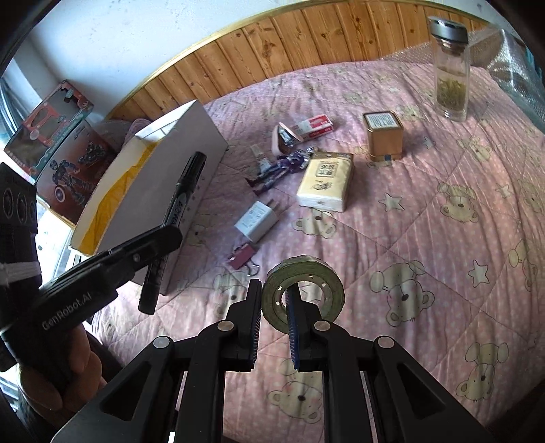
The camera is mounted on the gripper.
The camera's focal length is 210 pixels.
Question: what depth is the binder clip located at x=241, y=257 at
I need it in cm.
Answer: 23.6 cm

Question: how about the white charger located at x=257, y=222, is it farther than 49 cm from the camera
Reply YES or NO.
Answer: NO

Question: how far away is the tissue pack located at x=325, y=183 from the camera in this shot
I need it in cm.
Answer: 22.0 cm

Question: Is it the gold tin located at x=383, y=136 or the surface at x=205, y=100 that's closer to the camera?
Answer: The gold tin located at x=383, y=136

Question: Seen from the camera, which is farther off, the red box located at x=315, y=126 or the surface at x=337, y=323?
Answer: The red box located at x=315, y=126

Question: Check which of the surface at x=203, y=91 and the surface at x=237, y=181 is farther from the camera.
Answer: The surface at x=203, y=91

